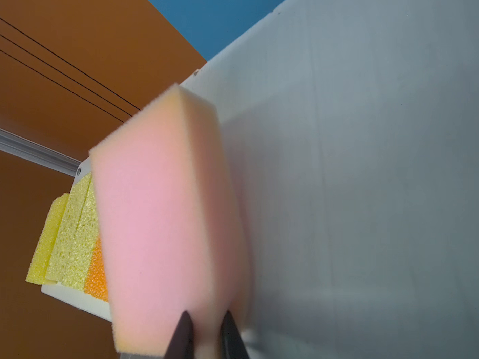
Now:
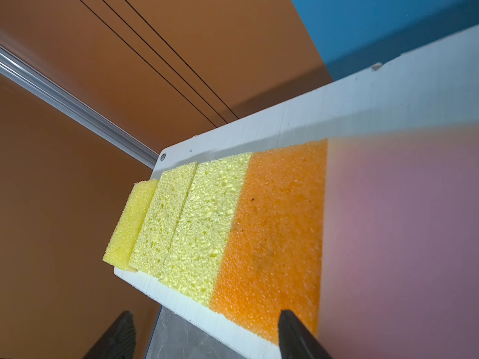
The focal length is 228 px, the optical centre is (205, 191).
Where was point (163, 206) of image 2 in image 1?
[69, 217]
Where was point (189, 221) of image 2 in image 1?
[83, 225]
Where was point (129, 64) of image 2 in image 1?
[39, 86]
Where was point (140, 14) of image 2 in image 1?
[33, 39]
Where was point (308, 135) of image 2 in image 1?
hidden
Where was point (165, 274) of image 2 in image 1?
[66, 276]
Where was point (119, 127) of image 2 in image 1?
[51, 148]
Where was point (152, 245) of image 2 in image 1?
[61, 254]
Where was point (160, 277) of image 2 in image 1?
[62, 280]
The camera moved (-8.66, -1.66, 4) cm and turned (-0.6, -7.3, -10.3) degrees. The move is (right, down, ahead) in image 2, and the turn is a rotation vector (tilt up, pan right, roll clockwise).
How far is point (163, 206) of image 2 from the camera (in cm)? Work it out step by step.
Match in image 1: (69, 217)
Lens distortion: small
With the camera's turn undone = (69, 217) rotated by (0.6, 7.3, 10.3) degrees = (104, 192)
Parallax in x = 104 - 163 = -59 px
Pixels from centre = 104 - 205 = -101 px
Depth = (focal length × move right - pixels from centre × move ahead) / parallax = (228 × (-8.66) - (-101) × 4) / (-59) = (-1974.48 - (-404)) / (-59) = -1570.48 / (-59) = 26.6 cm
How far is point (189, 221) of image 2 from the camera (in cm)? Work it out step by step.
Match in image 1: (83, 225)
Lens distortion: small
With the camera's turn undone = (83, 225) rotated by (0.6, 7.3, 10.3) degrees = (115, 202)
Parallax in x = 115 - 189 = -74 px
Pixels from centre = 115 - 205 = -90 px
Depth = (focal length × move right - pixels from centre × move ahead) / parallax = (228 × (-8.66) - (-90) × 4) / (-74) = (-1974.48 - (-360)) / (-74) = -1614.48 / (-74) = 21.8 cm
